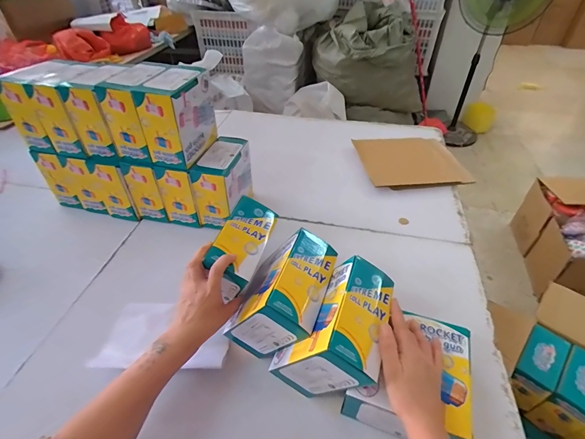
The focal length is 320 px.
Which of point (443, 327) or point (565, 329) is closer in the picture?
point (443, 327)

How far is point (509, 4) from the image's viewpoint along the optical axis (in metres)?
2.062

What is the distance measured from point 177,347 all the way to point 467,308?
20.98 inches

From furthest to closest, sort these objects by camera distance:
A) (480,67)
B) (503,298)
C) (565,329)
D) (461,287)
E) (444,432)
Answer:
(480,67) > (503,298) > (565,329) > (461,287) > (444,432)

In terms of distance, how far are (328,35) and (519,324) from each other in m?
1.939

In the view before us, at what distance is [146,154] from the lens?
2.293ft

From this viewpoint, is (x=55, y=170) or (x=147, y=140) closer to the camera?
(x=147, y=140)

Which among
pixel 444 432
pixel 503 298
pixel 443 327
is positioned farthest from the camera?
pixel 503 298

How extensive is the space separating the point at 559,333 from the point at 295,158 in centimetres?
85.3

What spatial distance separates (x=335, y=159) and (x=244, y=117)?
1.475ft

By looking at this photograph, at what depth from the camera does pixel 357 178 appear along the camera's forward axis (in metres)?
0.962

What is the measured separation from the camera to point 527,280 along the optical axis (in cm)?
160.5

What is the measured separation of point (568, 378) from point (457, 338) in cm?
49.5

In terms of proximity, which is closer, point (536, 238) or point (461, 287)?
point (461, 287)

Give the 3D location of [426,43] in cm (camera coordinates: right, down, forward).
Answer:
(98.9, -129.7, 238.7)

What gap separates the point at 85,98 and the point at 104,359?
0.488 m

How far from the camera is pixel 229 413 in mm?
514

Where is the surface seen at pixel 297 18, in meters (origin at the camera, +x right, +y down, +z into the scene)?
(0.032, -1.339, 2.149)

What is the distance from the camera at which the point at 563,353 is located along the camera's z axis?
803 millimetres

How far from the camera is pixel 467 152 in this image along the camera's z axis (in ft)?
8.030

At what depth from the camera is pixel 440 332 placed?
1.660ft

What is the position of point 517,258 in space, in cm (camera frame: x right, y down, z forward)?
(118.5, 20.3, 170.0)

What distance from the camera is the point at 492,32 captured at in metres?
2.219
